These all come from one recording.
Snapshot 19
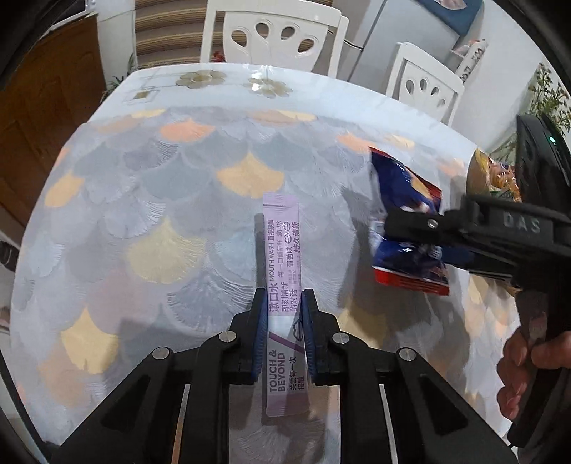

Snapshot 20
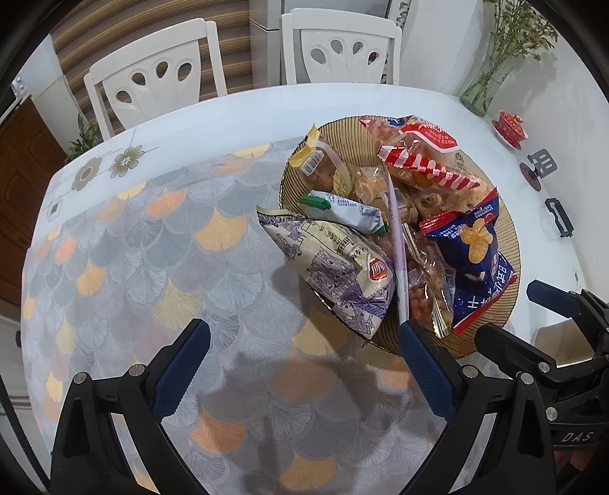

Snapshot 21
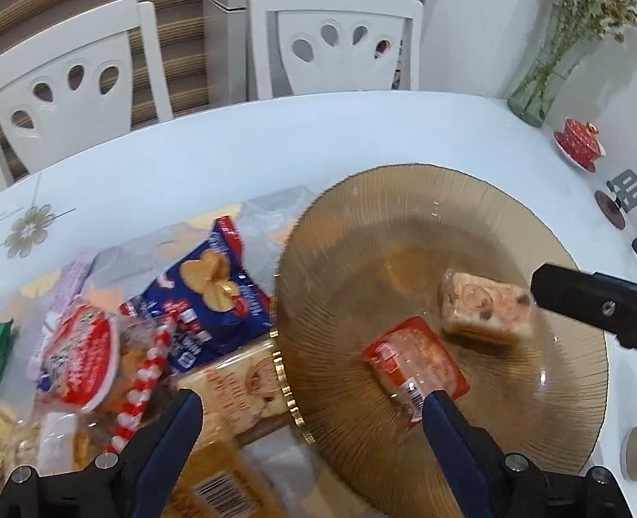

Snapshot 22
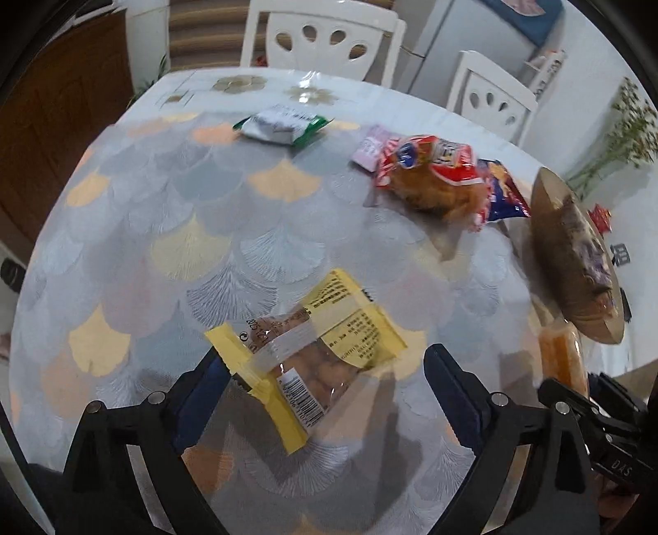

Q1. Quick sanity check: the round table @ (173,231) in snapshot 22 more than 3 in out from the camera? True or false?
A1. true

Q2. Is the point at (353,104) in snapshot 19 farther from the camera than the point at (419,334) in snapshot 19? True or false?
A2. true

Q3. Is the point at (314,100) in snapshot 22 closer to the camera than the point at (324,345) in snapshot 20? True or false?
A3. false

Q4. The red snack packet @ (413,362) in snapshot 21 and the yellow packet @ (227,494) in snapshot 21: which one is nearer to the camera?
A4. the yellow packet

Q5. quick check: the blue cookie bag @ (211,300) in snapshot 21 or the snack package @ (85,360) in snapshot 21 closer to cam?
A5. the snack package

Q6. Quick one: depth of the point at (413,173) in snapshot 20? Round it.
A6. 7 in

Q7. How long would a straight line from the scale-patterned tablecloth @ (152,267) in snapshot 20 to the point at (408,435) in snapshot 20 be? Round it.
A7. 13 in

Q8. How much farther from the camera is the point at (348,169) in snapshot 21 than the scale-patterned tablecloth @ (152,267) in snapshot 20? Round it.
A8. 6 in

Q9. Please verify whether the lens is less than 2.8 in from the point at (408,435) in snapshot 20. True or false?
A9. false

